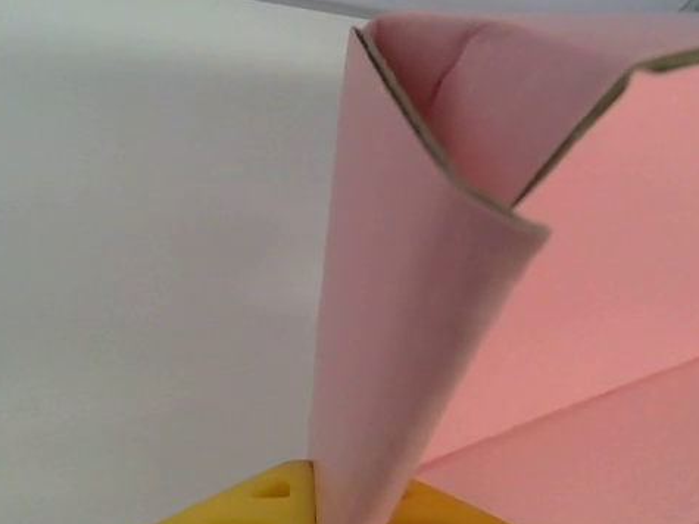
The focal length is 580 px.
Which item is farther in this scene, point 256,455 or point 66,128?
point 66,128

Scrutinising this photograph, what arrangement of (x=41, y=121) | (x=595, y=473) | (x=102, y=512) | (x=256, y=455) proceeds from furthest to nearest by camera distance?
(x=41, y=121) > (x=256, y=455) > (x=102, y=512) > (x=595, y=473)

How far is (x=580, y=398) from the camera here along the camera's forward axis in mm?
165

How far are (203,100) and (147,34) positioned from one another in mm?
69

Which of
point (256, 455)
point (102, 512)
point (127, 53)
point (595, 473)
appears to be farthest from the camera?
point (127, 53)

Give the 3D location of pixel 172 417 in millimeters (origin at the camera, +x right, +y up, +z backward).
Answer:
(-94, -82, -300)

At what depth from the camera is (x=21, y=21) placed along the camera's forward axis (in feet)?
1.268

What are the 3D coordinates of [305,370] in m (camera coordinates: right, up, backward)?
(-0.027, -0.065, -0.345)

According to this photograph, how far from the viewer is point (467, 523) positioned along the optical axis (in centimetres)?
7.1

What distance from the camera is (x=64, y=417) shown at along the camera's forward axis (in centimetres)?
27.9

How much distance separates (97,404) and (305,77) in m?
0.303

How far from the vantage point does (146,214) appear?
35.4 centimetres

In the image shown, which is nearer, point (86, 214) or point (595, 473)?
point (595, 473)

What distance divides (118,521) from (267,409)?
0.094 metres

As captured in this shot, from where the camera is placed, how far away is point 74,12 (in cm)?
40.9

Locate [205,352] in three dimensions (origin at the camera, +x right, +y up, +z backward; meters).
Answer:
(-0.082, -0.052, -0.325)

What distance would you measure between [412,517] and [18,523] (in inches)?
9.95

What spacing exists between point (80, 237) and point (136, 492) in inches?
5.80

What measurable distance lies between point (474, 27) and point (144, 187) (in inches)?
12.61

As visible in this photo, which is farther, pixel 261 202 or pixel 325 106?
pixel 325 106

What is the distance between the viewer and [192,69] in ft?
1.401

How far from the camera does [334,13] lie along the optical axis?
54.2 cm

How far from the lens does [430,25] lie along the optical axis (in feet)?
0.266
